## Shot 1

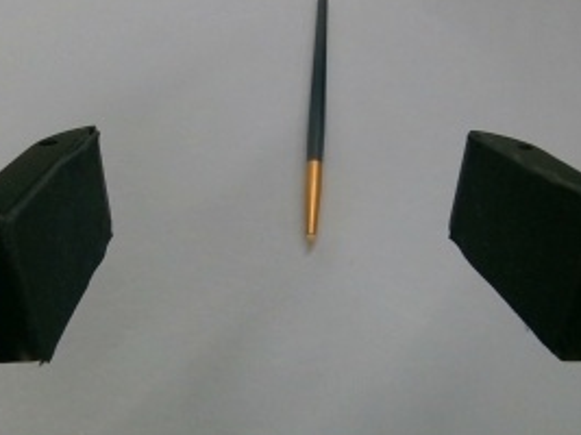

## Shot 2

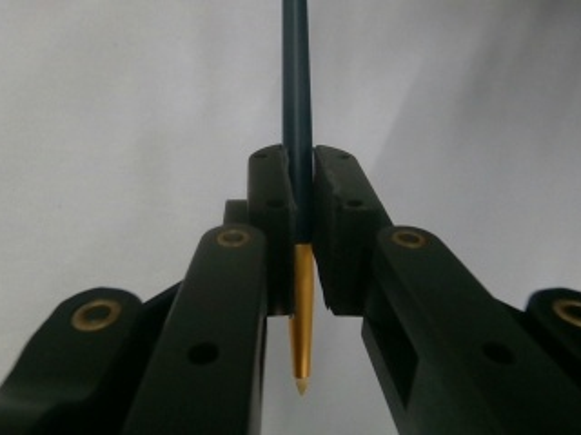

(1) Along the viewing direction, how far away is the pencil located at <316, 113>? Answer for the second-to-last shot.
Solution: 231mm
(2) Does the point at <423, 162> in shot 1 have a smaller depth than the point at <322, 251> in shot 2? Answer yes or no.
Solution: no
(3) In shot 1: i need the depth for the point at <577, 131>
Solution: 249mm
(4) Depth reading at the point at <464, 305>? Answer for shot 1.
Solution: 206mm
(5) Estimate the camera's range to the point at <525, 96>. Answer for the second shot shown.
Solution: 195mm
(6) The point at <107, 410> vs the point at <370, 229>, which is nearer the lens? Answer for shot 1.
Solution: the point at <107, 410>
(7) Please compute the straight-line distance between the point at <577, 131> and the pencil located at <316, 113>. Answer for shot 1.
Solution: 134mm
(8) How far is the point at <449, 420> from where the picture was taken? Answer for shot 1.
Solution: 188mm
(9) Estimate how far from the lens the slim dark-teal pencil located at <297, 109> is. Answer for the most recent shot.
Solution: 94mm
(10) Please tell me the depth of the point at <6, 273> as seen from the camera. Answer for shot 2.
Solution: 141mm
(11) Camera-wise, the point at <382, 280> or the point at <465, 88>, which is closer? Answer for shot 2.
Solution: the point at <382, 280>
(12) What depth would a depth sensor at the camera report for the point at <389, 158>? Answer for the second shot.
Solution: 176mm
